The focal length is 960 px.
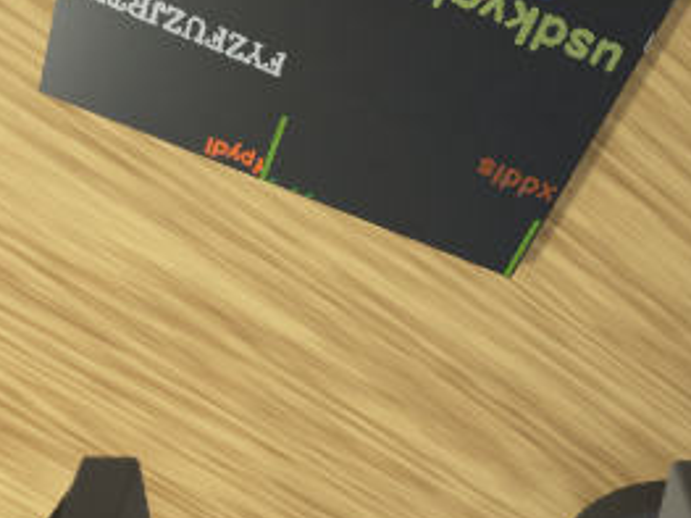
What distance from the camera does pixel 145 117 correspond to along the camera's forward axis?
319 mm

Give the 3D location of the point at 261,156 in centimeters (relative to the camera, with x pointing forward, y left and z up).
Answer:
(32.1, 2.7, 3.3)

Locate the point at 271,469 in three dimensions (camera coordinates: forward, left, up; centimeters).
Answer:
(41.4, 3.2, -9.1)

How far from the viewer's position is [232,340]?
1.238 ft

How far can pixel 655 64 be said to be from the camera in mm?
297

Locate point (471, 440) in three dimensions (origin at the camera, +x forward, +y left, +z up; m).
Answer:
(0.391, -0.052, -0.075)

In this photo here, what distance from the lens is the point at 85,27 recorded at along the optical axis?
30.5cm

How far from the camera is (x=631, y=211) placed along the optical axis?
325 millimetres

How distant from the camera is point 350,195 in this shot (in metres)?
0.325

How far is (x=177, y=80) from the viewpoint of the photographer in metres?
0.311

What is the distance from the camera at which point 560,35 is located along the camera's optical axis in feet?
0.940

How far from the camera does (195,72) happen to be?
309mm
